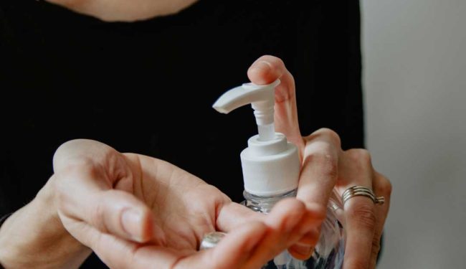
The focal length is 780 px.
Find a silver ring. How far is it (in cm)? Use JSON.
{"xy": [361, 193], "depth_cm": 46.4}
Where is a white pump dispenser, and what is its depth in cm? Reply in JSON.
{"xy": [266, 145], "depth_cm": 38.7}
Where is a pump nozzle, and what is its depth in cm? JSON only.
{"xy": [257, 103], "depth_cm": 39.1}
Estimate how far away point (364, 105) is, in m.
0.63
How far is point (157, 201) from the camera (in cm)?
42.1
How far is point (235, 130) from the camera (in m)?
0.61
